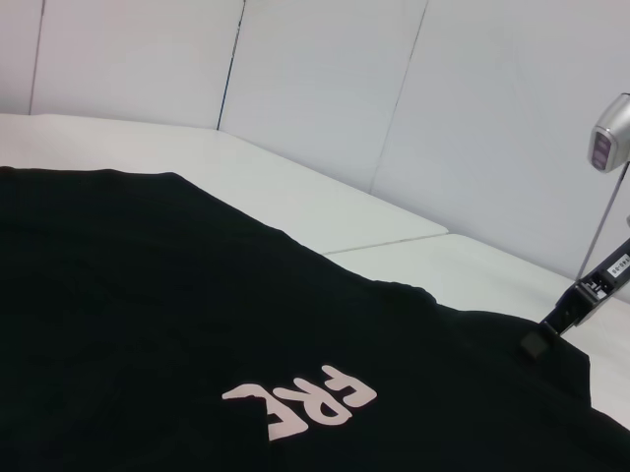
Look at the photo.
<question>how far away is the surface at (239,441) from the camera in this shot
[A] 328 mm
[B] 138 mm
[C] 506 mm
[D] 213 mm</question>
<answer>A</answer>
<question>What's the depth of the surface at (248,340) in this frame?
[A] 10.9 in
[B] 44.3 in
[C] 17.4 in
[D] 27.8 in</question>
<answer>C</answer>
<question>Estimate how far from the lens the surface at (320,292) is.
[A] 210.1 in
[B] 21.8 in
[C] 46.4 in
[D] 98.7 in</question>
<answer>B</answer>
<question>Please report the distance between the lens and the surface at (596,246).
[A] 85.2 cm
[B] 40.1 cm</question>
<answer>A</answer>
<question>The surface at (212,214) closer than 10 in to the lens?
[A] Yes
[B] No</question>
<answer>B</answer>
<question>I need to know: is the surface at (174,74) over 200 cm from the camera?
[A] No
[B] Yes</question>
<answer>A</answer>
